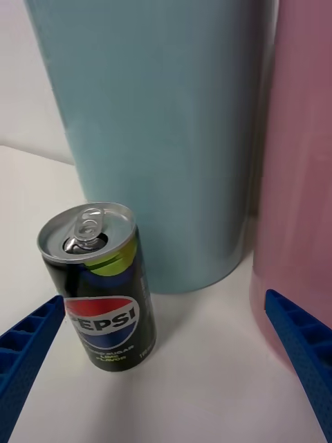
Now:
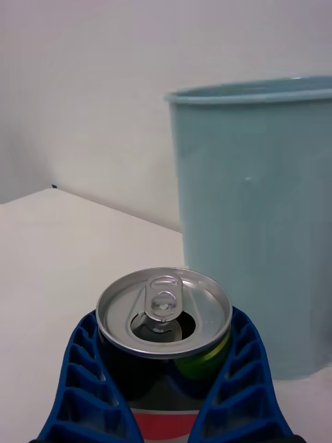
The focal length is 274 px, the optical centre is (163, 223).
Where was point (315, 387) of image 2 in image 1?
[205, 299]
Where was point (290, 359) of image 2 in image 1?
[180, 272]
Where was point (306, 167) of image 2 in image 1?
[136, 34]
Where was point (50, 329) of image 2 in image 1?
out of view
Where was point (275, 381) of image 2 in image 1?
[170, 296]
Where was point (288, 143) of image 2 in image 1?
[110, 3]
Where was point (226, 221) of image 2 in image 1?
[85, 116]
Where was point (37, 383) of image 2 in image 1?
out of view
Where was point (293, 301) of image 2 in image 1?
[166, 205]
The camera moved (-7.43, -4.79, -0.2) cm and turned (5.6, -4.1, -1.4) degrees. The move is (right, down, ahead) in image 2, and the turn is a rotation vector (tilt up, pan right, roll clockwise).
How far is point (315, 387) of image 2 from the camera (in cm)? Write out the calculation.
In image 1: (205, 299)
Lens distortion: too large to triangulate
Depth by eye ≈ 21.8 cm
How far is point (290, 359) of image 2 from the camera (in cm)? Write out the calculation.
In image 1: (180, 272)
Lens distortion: small
Corrected for the turn = (180, 272) rotated by (-5.6, 4.1, 1.4) degrees = (199, 301)
Parallax in x = 199 - 290 = -91 px
Pixels from centre = 199 - 163 = 36 px
Depth = (focal length × move right - pixels from centre × move ahead) / parallax = (274 × (-7.43) - 36 × (-0.2)) / (-91) = (-2035.82 - (-7.2)) / (-91) = -2028.62 / (-91) = 22.3 cm
